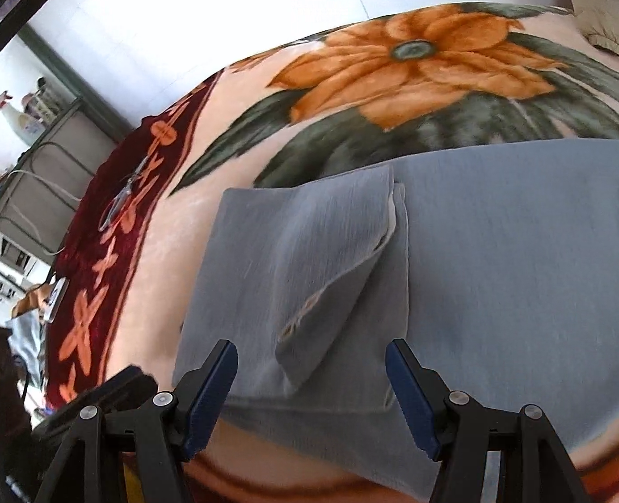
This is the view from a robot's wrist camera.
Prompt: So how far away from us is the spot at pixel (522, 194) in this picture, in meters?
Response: Somewhere near 0.125 meters.

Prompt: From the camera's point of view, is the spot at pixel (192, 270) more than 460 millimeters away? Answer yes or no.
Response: No

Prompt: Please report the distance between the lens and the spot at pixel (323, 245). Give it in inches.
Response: The spot at pixel (323, 245) sits about 6.5 inches away.

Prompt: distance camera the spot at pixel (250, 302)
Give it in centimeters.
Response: Its depth is about 17.6 centimeters.

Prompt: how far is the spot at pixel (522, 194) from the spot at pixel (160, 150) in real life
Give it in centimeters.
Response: That's roughly 65.6 centimeters.

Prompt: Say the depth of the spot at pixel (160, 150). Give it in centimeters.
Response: The spot at pixel (160, 150) sits about 53.9 centimeters away.

